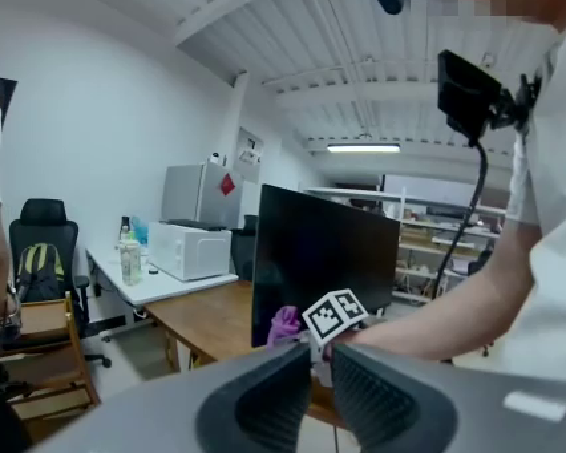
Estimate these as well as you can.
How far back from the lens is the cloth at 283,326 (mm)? I'd estimate 402 mm.
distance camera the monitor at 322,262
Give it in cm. Depth: 49.1 cm.
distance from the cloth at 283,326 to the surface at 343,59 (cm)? They're about 214.7 cm apart.
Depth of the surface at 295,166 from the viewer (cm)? 355.5 cm.
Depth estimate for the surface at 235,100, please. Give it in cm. The surface at 235,100 sits about 213.3 cm away.
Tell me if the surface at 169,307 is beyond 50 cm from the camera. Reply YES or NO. YES
